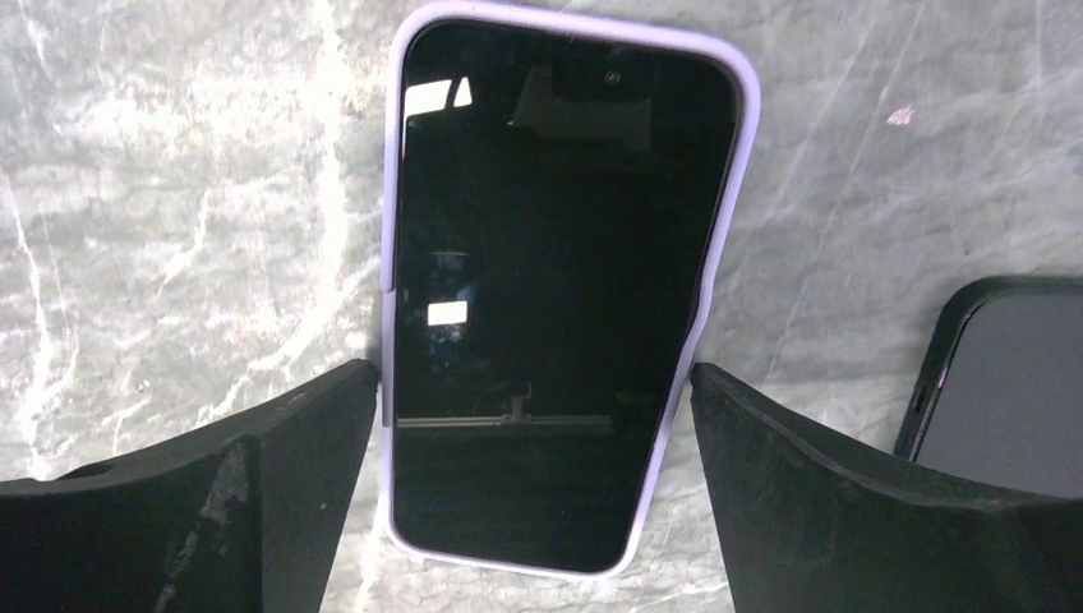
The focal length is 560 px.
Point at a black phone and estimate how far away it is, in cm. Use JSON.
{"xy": [994, 415], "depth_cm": 15.2}
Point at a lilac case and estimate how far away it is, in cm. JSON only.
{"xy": [588, 28], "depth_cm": 11.3}
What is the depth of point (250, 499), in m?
0.09
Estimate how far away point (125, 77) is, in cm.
12.1
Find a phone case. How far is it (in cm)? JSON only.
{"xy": [990, 287], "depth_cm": 13.7}
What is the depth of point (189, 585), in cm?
7.5
